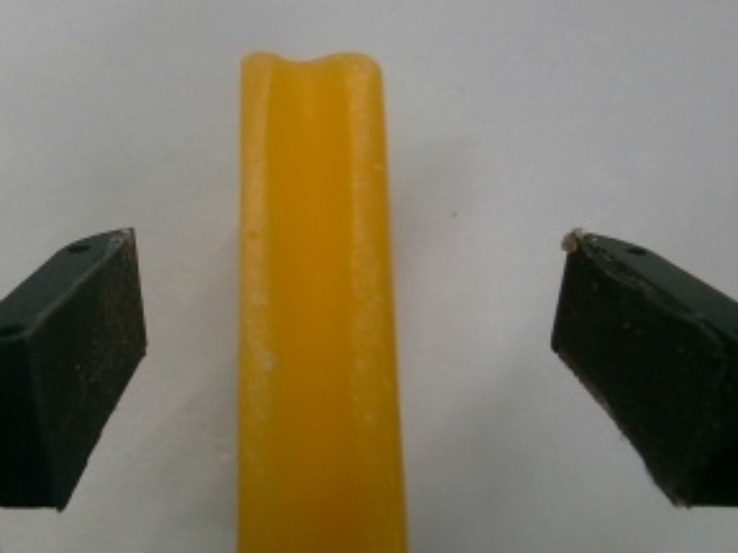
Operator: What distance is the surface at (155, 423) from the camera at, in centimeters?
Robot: 15.5 cm
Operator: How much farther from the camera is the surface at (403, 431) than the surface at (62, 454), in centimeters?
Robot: 9.3 cm
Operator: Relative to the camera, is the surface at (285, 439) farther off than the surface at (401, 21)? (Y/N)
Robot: N
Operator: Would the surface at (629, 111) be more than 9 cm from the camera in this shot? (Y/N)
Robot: Y
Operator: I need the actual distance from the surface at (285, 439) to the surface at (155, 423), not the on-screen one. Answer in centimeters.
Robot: 7.8 cm
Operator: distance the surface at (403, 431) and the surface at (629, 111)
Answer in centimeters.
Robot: 13.2 cm
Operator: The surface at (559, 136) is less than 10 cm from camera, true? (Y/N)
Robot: N
